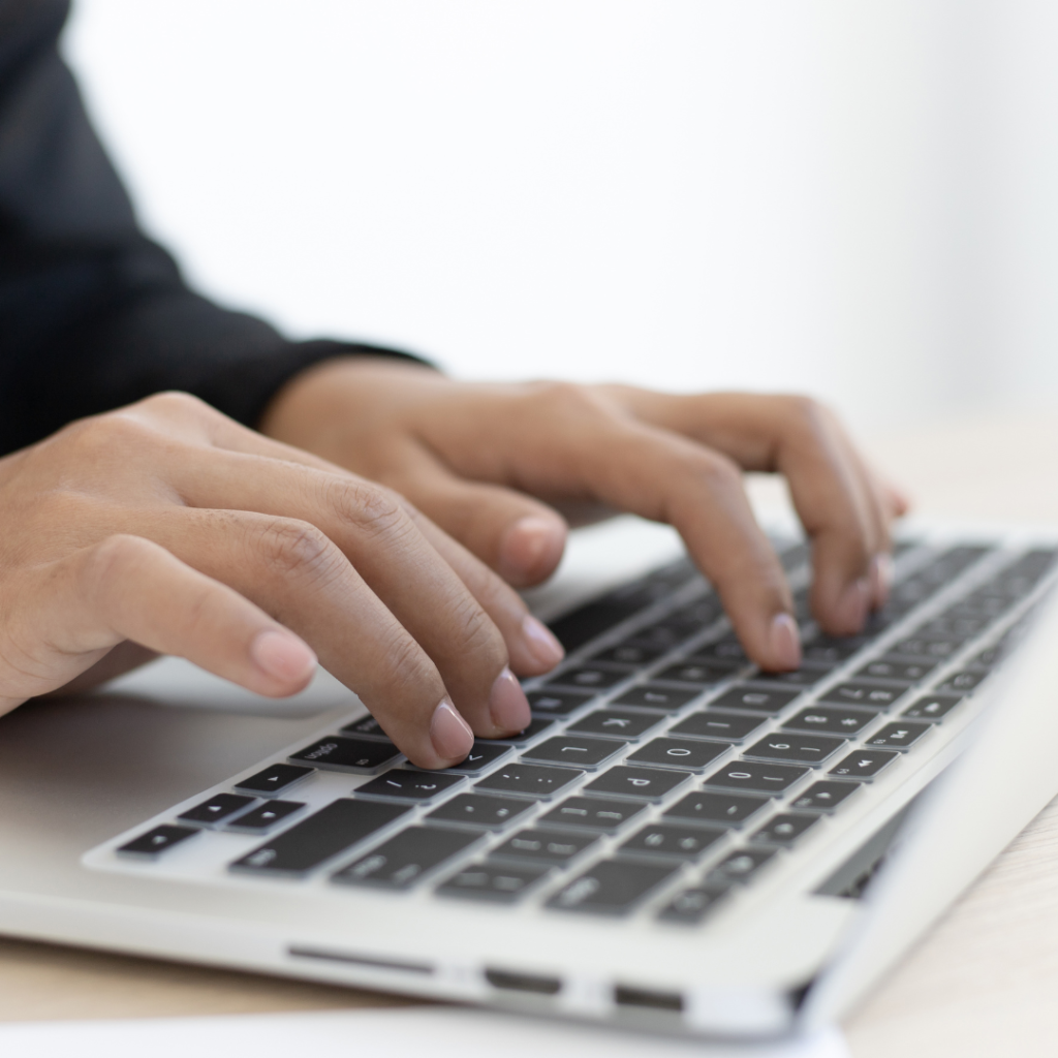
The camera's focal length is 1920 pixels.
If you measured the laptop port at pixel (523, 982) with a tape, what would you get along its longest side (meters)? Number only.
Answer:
0.013
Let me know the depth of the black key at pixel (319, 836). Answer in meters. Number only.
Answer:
0.366
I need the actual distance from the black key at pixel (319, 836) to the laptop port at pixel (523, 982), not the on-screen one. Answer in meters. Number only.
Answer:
0.062
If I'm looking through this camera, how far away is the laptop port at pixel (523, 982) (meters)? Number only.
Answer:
0.321
